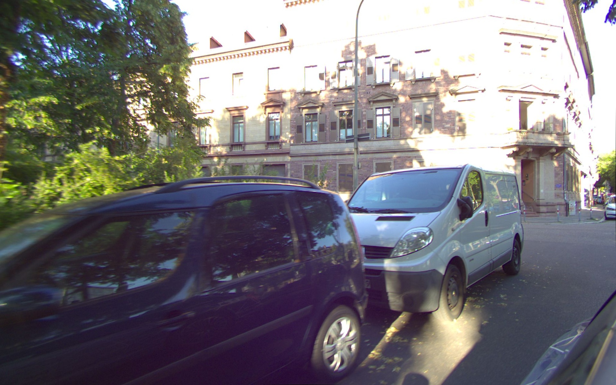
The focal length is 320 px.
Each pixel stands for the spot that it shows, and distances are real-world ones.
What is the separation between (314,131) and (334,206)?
23.5 meters

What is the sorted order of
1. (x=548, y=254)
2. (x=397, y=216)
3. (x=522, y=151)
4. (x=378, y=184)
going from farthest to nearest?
1. (x=522, y=151)
2. (x=548, y=254)
3. (x=378, y=184)
4. (x=397, y=216)

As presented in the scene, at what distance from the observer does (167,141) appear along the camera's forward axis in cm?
973

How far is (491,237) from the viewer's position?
15.9ft

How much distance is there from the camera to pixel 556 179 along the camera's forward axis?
73.0 feet

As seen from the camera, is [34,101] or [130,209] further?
[34,101]

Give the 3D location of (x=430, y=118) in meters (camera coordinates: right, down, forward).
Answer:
(9.12, -4.90, 22.97)

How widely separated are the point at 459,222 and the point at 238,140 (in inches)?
986

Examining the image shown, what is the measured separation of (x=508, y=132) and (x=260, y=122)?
1814cm

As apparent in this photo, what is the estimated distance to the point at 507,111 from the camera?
22222 millimetres

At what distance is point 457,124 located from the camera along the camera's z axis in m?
21.9

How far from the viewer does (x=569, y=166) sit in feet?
74.2

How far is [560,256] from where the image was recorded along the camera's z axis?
732 centimetres

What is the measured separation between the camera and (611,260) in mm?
6836

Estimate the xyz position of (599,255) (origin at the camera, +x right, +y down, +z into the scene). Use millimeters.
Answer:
(6919, 1496, 7449)

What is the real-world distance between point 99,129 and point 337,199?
11.4 meters

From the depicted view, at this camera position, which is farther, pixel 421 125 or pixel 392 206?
pixel 421 125

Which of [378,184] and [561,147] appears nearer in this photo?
[378,184]

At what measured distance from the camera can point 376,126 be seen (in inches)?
936

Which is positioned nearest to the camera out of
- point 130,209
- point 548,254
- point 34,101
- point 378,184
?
point 130,209

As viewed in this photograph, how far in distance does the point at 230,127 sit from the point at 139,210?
2689cm

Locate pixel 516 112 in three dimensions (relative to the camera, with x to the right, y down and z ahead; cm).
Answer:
(1443, -497, 2167)

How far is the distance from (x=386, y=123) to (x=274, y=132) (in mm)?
8964
